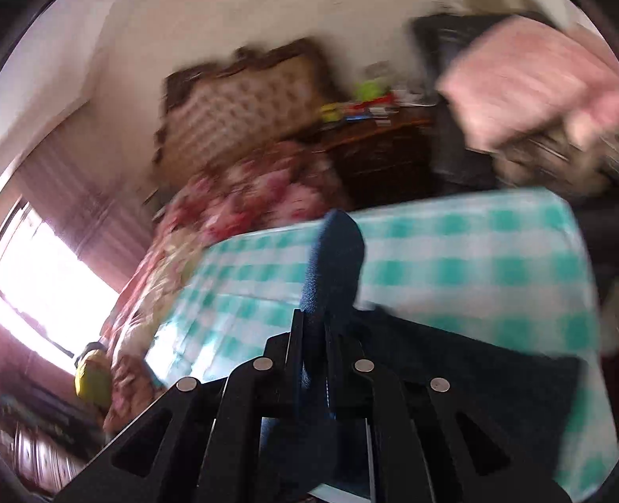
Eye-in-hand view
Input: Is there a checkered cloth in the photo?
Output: Yes, there is a checkered cloth.
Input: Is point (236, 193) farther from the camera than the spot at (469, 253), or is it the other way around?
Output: Point (236, 193)
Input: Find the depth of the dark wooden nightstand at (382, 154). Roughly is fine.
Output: 95 cm
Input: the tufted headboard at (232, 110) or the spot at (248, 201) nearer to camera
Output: The spot at (248, 201)
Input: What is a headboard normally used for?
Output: It forms the upright panel at the head of a bed, giving support to lean against and decoration.
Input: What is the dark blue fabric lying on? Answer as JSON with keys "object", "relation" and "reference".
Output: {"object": "dark blue fabric", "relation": "on", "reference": "green and white checkered cloth"}
